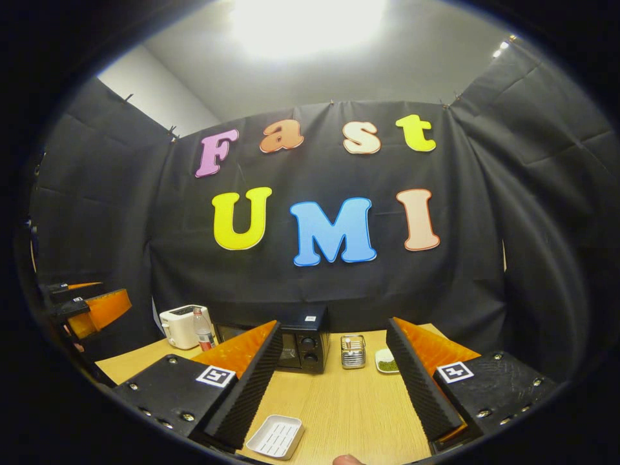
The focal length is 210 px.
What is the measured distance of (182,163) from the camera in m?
1.08

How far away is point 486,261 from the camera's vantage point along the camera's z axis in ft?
2.16

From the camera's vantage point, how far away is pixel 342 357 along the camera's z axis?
519 mm

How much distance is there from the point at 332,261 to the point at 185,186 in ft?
3.16

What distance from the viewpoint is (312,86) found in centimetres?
173.0

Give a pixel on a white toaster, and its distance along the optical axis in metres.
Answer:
(185, 326), 0.603 metres

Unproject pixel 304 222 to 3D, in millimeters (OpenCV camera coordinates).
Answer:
(-24, -49, 891)

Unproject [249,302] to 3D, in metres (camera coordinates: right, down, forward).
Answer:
(-0.288, 0.365, 0.893)

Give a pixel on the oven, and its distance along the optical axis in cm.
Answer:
[306, 345], 47.3 cm

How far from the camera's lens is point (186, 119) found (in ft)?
5.23

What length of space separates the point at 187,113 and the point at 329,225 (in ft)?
7.01

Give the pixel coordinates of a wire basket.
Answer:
(353,351)

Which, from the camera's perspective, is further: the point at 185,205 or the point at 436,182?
the point at 185,205

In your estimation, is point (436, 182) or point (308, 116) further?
point (308, 116)

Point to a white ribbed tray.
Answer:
[276,436]

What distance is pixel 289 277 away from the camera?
34.42 inches

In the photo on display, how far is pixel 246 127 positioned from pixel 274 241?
2.667ft

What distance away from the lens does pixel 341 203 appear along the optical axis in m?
0.88

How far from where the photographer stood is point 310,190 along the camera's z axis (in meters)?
0.91

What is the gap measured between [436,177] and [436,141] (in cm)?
27.3
